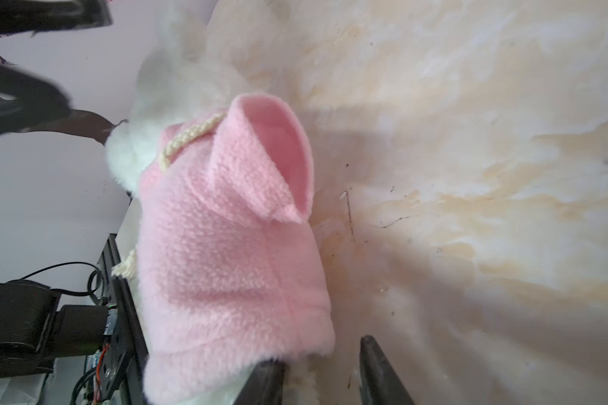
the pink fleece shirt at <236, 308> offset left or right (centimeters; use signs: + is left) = 3
